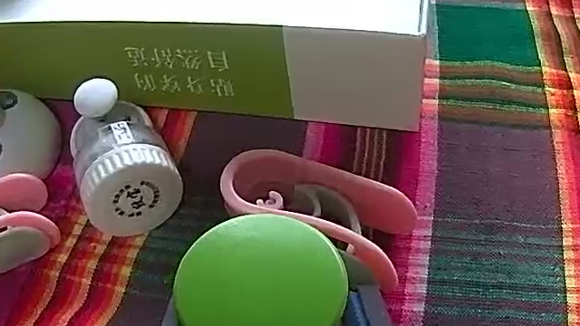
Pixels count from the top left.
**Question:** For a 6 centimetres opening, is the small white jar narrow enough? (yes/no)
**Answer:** Yes.

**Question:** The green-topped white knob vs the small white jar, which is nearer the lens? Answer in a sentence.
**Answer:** The green-topped white knob is nearer.

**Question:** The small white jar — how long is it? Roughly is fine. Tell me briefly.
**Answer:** 5 centimetres end to end.

